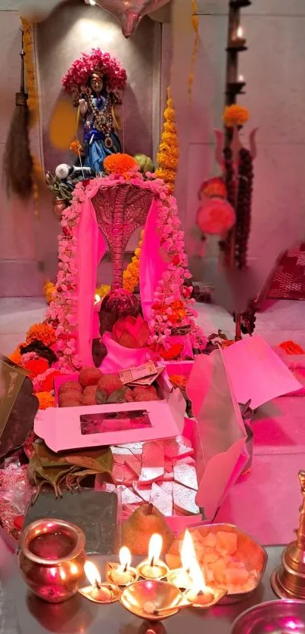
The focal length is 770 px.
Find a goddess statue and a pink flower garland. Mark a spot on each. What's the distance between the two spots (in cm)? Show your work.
Goddess statue: pixel (97, 104), depth ~ 240.0 cm
Pink flower garland: pixel (164, 286), depth ~ 157.1 cm
Offset across the image ~ 63.2 cm
Depth offset = 240.0 - 157.1 = 82.9 cm
Straight-line distance = sqrt(offset across the image**2 + depth offset**2) = sqrt(63.2**2 + 82.9**2) = 104.2 cm
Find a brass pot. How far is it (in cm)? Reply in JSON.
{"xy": [51, 564], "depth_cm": 86.2}
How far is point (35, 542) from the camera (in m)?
0.904
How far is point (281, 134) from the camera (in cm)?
69.0
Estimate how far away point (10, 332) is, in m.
2.087
